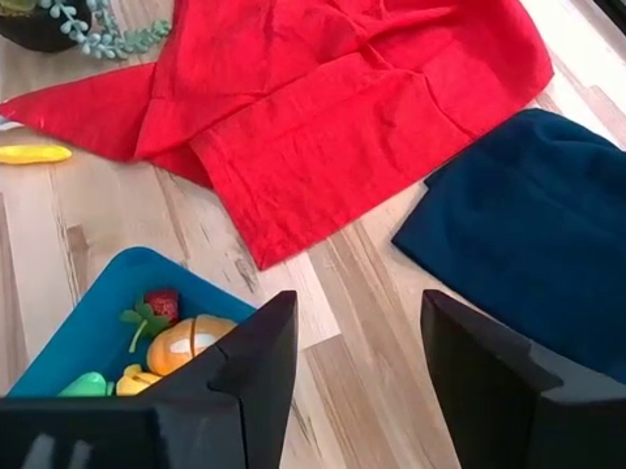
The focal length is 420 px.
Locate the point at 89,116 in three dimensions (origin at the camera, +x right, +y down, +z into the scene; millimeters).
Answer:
(-201, -106, 382)

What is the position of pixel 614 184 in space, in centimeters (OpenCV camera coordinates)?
(26.2, -4.4, 35.5)

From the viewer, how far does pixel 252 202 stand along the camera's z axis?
358mm

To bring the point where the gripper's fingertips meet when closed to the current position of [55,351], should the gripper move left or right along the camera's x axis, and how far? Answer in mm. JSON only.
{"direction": "left", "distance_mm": 168}

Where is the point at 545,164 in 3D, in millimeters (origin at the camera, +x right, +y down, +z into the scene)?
(205, -62, 364)

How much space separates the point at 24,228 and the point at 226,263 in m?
0.171

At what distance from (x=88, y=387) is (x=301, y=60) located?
0.332 meters

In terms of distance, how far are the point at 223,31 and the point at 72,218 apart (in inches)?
9.20

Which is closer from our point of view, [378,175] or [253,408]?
[253,408]

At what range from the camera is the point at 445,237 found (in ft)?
1.131

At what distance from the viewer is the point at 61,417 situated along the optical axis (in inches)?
1.39

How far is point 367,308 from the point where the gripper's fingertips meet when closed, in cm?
22.2

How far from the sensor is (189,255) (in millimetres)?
341

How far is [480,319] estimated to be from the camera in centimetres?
8.4

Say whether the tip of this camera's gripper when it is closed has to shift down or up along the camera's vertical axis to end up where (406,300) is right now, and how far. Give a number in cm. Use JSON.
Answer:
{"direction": "down", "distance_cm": 3.3}

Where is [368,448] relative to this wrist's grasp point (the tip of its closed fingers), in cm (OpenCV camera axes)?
(2.5, 12.9, 17.9)

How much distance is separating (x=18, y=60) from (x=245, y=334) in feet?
1.571

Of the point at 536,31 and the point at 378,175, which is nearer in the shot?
the point at 378,175

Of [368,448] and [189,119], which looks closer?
[368,448]

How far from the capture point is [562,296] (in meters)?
0.327

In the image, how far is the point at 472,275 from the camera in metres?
0.334

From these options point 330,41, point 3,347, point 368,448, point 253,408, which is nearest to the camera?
point 253,408

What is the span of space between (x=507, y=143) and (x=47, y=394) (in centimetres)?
40.0

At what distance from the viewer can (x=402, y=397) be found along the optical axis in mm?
301

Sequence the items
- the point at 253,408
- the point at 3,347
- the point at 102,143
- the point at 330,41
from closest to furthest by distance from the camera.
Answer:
the point at 253,408, the point at 3,347, the point at 102,143, the point at 330,41

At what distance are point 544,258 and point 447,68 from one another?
0.668 feet

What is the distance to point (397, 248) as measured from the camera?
13.56 inches
